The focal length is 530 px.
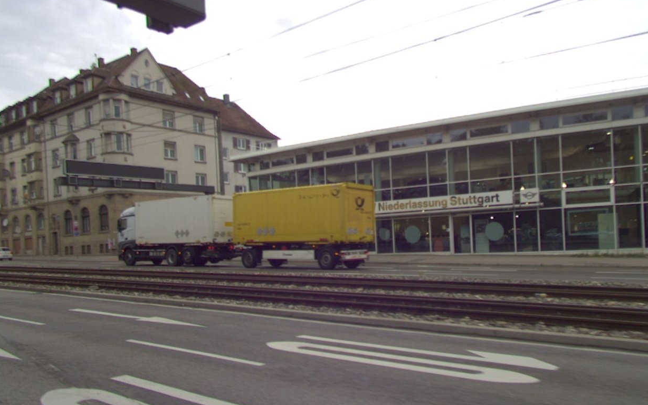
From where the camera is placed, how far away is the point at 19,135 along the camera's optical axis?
6567cm

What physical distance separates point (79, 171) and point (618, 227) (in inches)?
1301

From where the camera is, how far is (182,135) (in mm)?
59882

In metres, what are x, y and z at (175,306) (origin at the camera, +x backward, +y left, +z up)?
(-12.91, 3.67, -2.50)

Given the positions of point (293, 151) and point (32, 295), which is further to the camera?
point (293, 151)

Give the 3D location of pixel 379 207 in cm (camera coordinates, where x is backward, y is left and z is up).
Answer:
(-2448, -258, -23)

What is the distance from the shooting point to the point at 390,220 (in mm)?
25239

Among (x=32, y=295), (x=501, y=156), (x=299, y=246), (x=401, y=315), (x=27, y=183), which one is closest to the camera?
(x=401, y=315)

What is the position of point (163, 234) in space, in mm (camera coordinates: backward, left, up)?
(-32034, 9750, -1892)

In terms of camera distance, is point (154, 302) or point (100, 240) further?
point (100, 240)

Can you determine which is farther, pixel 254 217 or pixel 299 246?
pixel 254 217

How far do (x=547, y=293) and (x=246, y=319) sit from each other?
23.4ft

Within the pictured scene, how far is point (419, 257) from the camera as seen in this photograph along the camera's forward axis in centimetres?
3393

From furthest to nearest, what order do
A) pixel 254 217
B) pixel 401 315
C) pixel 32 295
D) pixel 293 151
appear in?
1. pixel 293 151
2. pixel 254 217
3. pixel 32 295
4. pixel 401 315

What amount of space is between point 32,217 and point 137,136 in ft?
63.9

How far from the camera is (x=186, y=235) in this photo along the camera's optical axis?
30.8 metres

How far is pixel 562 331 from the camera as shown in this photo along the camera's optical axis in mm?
7890

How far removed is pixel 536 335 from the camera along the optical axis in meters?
7.63

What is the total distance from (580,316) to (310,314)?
505 cm

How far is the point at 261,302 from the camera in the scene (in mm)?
12644

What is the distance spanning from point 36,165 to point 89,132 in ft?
36.2

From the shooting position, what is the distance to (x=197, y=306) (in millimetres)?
12491

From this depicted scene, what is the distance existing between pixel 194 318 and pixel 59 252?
54946 mm
